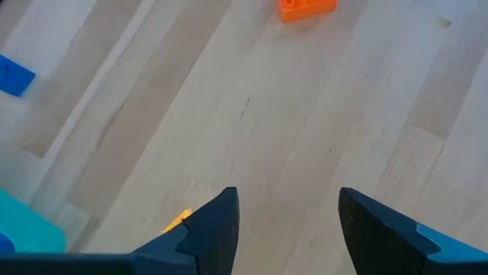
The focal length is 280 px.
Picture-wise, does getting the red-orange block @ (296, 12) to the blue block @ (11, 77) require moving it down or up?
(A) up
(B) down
B
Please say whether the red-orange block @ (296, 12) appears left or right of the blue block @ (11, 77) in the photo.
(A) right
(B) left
A
